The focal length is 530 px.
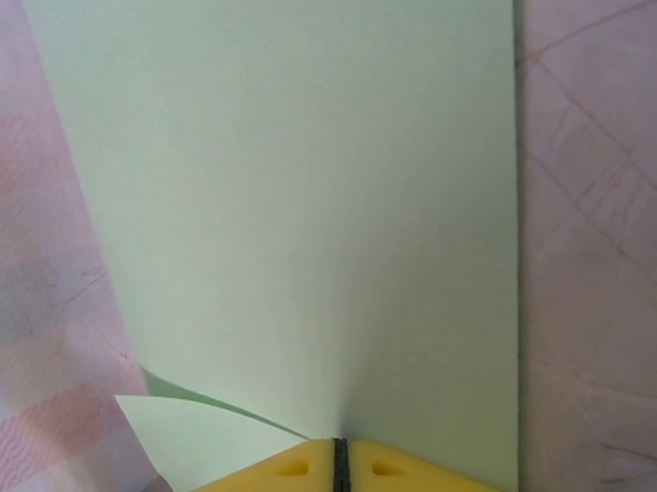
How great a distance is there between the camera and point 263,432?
110mm

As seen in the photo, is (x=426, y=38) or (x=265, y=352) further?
(x=265, y=352)

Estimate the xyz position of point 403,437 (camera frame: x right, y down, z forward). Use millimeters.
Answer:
(12, 30, 82)

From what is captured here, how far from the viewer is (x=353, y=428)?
0.089 metres

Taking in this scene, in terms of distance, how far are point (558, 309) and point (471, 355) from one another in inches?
0.55

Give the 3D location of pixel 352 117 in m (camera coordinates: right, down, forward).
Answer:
(0.003, -0.017, 0.071)

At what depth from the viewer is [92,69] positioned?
0.114 metres

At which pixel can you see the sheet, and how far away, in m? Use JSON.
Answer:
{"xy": [302, 186], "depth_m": 0.081}

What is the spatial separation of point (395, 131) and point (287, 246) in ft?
0.097

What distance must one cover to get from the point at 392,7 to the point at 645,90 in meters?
0.029

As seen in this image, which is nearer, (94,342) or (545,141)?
(545,141)

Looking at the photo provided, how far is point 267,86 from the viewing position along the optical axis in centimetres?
8.0

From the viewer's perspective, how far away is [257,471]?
75 millimetres

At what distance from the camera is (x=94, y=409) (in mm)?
182

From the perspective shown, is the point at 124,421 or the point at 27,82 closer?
the point at 27,82

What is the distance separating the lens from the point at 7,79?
0.147 meters

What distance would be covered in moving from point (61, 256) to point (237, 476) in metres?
0.113

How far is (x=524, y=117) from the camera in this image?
0.056m
